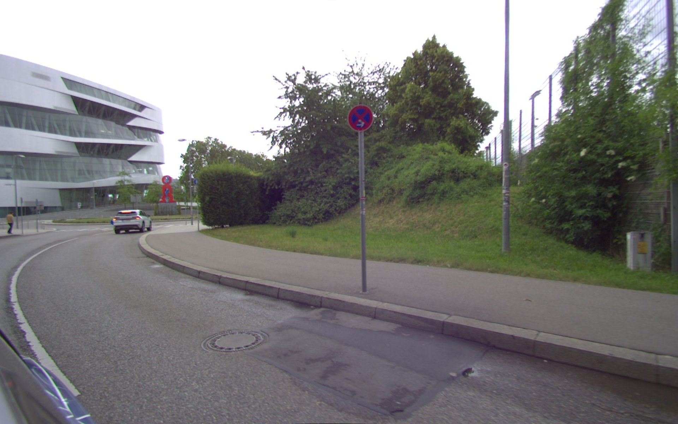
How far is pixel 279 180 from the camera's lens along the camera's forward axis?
87.7 feet

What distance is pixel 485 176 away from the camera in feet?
50.3

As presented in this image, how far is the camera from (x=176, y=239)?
1751 centimetres

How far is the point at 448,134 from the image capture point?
79.7 feet

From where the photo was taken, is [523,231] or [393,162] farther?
[393,162]

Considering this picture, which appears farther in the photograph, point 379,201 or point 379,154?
point 379,154

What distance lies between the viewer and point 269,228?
22.4m

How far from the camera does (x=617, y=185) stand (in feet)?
27.8

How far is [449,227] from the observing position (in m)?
12.9

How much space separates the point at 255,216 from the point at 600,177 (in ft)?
69.8

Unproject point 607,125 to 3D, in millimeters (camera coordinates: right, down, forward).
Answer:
(6831, -2076, 8783)

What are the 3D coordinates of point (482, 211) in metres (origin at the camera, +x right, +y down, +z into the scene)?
(5.36, 0.01, 12.70)

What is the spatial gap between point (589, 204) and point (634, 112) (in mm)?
2269

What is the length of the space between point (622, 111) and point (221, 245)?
1286 centimetres

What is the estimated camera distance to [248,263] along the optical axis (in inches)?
358

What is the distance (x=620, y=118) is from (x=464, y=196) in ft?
21.1

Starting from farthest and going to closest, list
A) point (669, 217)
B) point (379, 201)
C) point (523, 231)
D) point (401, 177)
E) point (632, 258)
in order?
point (379, 201) → point (401, 177) → point (523, 231) → point (632, 258) → point (669, 217)

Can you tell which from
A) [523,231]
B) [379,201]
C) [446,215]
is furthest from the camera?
[379,201]

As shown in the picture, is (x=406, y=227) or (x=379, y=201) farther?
(x=379, y=201)

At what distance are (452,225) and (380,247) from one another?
341 cm

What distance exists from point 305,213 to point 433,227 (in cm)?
1067

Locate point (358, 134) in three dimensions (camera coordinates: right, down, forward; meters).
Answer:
(0.39, -1.17, 5.58)

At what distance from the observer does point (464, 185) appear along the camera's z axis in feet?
49.6
